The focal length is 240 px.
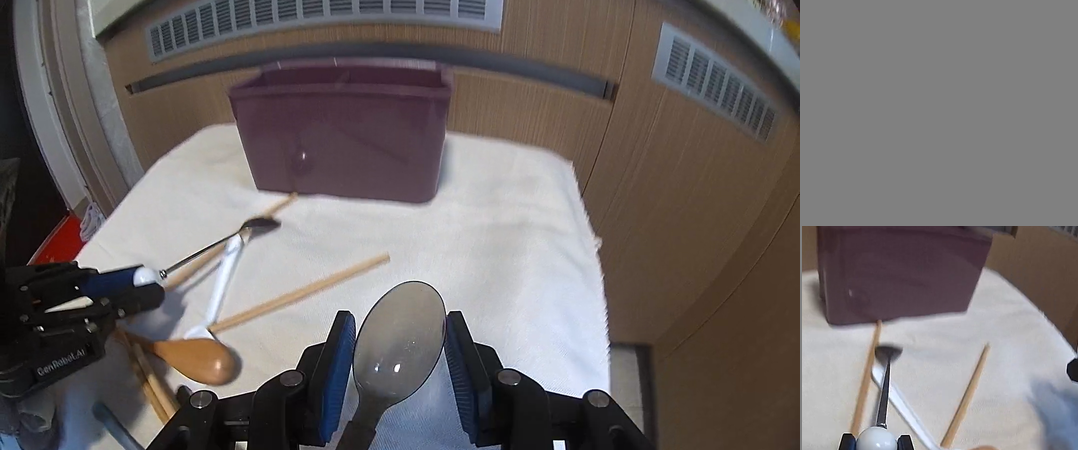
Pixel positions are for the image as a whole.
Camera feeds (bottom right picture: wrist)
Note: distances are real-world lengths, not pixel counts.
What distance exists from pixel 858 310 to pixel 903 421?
11.9cm

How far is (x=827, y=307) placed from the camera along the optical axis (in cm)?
21.4

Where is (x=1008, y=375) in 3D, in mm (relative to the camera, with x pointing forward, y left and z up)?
(237, -72, -35)

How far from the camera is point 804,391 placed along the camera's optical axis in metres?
0.158

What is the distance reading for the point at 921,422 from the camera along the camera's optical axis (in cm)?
16.7

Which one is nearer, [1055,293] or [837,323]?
[837,323]

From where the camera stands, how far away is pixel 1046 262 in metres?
0.547

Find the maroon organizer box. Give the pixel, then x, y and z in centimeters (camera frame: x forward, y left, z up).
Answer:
(897, 268), at (21.7, 3.7, 6.6)

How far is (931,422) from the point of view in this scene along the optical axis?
6.70 inches

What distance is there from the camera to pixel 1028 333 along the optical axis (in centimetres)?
30.6

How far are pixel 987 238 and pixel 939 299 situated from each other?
0.301ft

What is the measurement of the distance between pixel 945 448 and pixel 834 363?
0.116 metres

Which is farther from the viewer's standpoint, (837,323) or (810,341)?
(837,323)

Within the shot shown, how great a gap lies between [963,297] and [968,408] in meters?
0.147

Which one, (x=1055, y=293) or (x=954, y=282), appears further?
(x=1055, y=293)

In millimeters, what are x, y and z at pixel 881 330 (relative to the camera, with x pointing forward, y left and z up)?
(239, 59, 8)

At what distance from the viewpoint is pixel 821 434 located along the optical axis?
0.446 feet

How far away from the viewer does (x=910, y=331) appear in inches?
9.81
